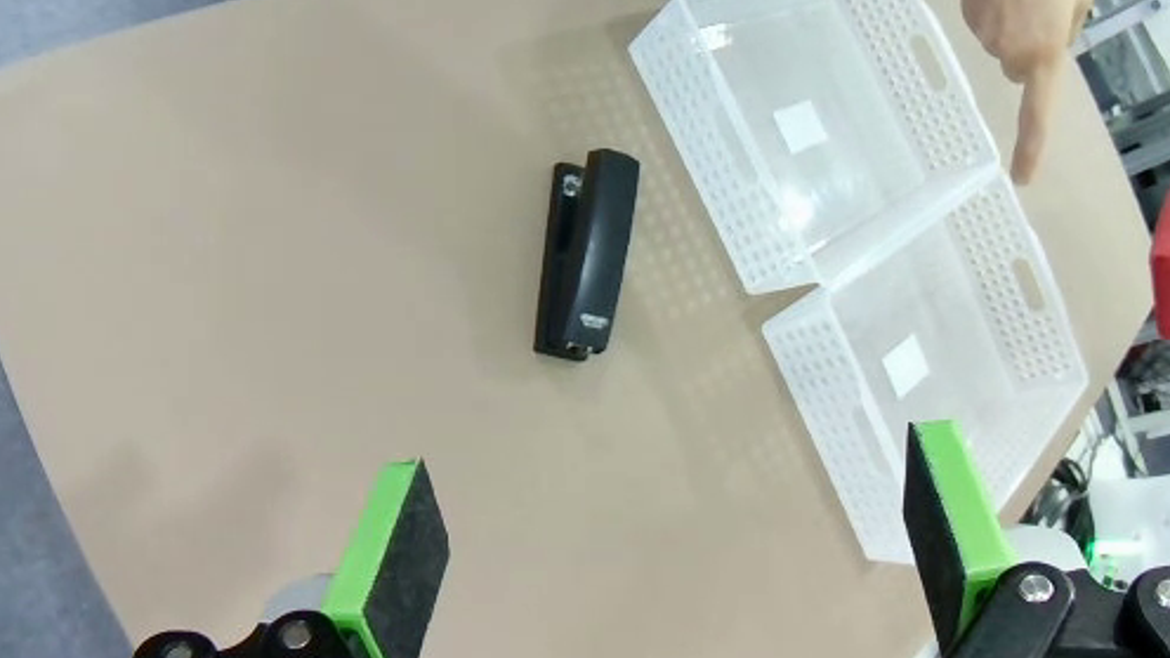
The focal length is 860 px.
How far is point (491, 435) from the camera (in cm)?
44.9
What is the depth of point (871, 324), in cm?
63.1
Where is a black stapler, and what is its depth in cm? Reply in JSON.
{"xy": [593, 201], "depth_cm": 47.0}
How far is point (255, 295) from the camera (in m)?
0.404
